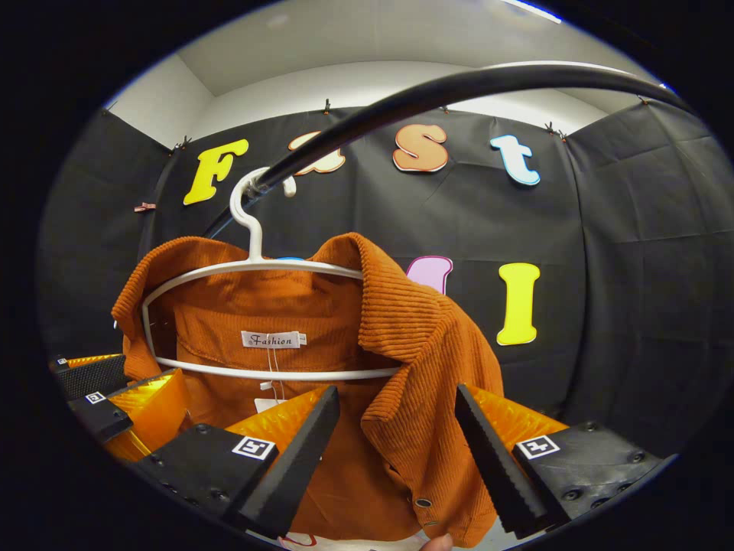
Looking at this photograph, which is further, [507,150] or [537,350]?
[507,150]

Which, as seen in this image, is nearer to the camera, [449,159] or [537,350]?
[537,350]

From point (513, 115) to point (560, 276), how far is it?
3.281 ft

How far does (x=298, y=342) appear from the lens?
0.604 ft

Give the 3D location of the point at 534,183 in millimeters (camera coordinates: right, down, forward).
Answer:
(627, -414, 717)

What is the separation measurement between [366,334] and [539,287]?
0.733 m

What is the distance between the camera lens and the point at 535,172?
2.382 feet

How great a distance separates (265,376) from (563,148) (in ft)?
4.779

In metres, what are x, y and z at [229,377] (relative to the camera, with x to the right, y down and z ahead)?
(-0.127, 0.101, 0.177)

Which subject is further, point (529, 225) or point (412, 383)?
point (529, 225)

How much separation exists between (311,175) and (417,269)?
503 mm

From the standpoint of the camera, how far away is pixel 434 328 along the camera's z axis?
15.6cm

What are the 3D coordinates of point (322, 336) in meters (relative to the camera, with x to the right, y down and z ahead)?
(-0.036, 0.054, 0.187)

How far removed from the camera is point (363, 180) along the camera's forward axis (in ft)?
2.422

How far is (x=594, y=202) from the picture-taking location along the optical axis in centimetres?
64.2

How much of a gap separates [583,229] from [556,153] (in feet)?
1.509

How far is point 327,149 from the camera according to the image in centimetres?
13.4

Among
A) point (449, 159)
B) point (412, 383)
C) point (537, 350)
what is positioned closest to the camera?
point (412, 383)

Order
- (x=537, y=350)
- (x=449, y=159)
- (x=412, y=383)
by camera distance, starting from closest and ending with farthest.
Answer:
(x=412, y=383) → (x=537, y=350) → (x=449, y=159)

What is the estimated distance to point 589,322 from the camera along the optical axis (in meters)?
0.588

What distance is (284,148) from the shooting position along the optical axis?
30.94 inches

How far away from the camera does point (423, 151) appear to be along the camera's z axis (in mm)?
756

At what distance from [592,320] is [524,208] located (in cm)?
53.2
